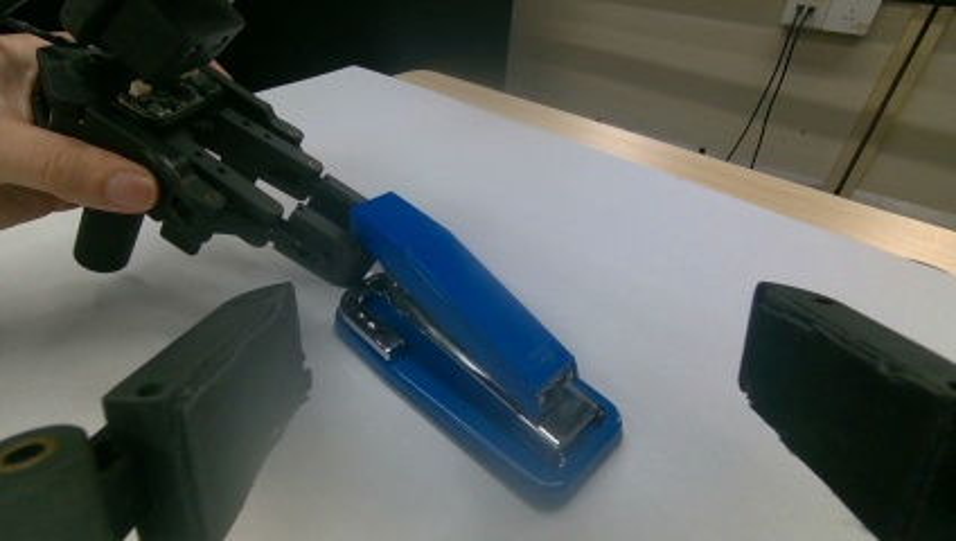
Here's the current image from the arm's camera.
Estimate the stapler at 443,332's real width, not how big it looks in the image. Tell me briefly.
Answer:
That'd be about 6cm.
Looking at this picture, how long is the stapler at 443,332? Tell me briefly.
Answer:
I make the stapler at 443,332 about 12cm.
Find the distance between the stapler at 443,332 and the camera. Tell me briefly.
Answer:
Estimated at 19cm.
